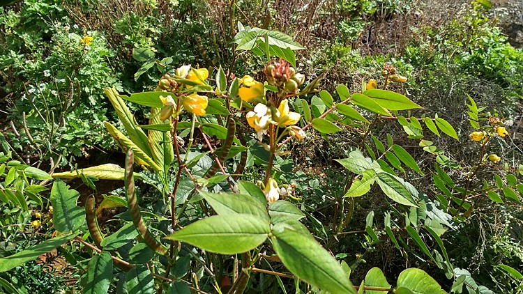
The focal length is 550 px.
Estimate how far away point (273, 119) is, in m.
0.507
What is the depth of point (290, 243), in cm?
40.0
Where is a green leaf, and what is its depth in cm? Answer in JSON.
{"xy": [225, 233], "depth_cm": 38.9}
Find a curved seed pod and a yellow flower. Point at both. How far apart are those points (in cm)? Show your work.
Curved seed pod: at (136, 210), depth ≈ 52.9 cm
Yellow flower: at (259, 118), depth ≈ 50.5 cm
Offset in the image plane ≈ 14.8 cm
Depth offset = 52.9 - 50.5 = 2.4 cm
Straight-line distance = √(offset in the image plane² + depth offset²) = √(14.8² + 2.4²) = 15.0 cm
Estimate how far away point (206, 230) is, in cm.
38.5
